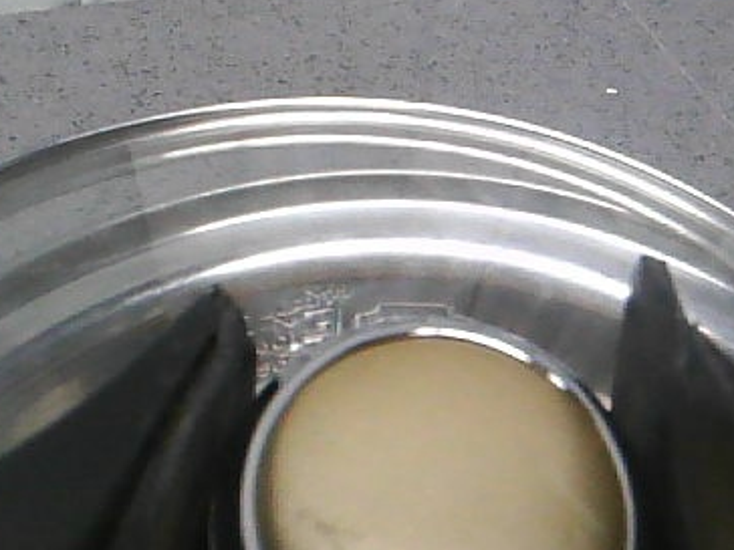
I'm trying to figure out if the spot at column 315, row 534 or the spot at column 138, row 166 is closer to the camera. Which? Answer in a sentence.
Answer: Depth-wise, of the spot at column 315, row 534 and the spot at column 138, row 166, the nearer is the spot at column 315, row 534.
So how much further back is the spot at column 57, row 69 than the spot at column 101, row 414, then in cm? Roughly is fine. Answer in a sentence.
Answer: From the viewpoint, the spot at column 57, row 69 is farther than the spot at column 101, row 414 by approximately 36 cm.
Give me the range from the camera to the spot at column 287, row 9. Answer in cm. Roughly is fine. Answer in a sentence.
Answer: Looking through the camera, the spot at column 287, row 9 is about 49 cm away.
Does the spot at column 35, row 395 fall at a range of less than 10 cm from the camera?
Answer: no
